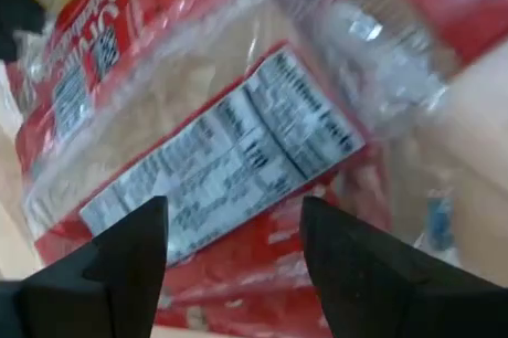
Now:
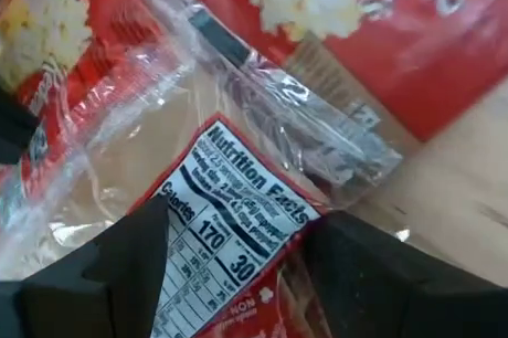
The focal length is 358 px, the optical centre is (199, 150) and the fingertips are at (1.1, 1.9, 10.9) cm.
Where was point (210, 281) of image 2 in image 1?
[248, 194]
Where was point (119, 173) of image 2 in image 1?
[184, 85]
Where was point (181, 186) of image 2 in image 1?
[239, 102]
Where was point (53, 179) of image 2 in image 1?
[120, 86]
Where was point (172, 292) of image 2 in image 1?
[212, 198]
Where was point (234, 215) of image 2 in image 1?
[283, 137]
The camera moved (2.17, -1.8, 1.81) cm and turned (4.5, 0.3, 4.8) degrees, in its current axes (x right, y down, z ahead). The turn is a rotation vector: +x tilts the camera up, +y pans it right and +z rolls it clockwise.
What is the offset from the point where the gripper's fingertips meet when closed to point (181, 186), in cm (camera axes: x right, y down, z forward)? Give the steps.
In image 1: (239, 102)
Lens distortion: small
Without the rotation = (239, 102) rotated by (-4.5, -0.3, -4.8) degrees = (234, 127)
Parallax in y = 127 - 186 = -59 px
Pixels from centre = 127 - 150 = -23 px
Depth = (focal length * move down - pixels from centre * move ahead) / parallax = (358 * (-1.8) - (-23) * 1.81) / (-59) = (-644.4 - (-41.63)) / (-59) = -602.77 / (-59) = 10.2 cm
Right of the camera = (x - centre x) * depth / focal length = (181 - 199) * 10.2 / 358 = -0.5 cm
Down from the camera = (y - centre y) * depth / focal length = (186 - 150) * 10.2 / 358 = 1.0 cm
From the fingertips = (right, down, depth) - fingertips = (-0.5, 1.0, 10.2) - (1.1, 1.9, 10.9) = (-1.6, -0.9, -0.7) cm
Would the fingertips close on that exact spot? maybe
